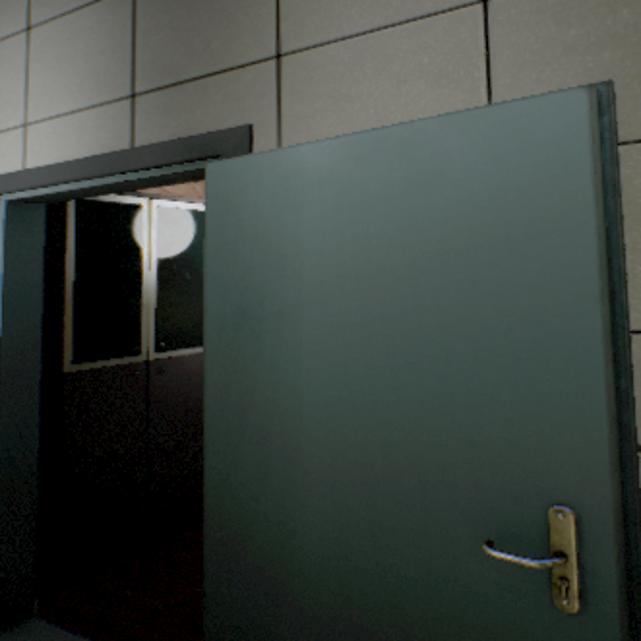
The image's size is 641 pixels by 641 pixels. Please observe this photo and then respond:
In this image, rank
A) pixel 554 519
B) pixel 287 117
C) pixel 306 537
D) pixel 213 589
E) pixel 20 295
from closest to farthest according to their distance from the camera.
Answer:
pixel 554 519 → pixel 306 537 → pixel 287 117 → pixel 213 589 → pixel 20 295

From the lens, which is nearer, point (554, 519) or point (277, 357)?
point (554, 519)

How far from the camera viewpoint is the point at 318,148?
6.23 ft

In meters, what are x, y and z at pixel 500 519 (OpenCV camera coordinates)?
(0.45, 0.48, 1.56)

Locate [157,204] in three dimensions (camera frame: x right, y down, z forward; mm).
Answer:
(-1038, -792, 4248)

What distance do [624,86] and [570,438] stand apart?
2.95ft

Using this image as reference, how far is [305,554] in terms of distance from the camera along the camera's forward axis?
80.0 inches

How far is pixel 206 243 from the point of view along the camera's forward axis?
90.6 inches

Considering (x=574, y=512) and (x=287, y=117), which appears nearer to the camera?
(x=574, y=512)

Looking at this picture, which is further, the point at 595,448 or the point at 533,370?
the point at 533,370

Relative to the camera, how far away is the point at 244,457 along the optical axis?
2.20 meters

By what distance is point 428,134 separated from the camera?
161 cm

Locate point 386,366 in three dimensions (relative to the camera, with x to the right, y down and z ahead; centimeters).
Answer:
(19, 12, 177)

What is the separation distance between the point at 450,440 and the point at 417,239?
0.53 m

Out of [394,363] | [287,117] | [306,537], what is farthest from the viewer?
[287,117]

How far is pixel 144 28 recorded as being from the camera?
2625 mm

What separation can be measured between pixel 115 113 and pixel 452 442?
6.77 ft

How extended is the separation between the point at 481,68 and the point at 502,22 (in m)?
0.15

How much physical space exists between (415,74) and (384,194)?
43cm

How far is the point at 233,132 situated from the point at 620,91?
54.9 inches

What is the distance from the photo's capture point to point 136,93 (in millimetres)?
2672

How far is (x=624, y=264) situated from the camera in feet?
4.42

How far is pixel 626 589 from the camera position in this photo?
1.39 metres
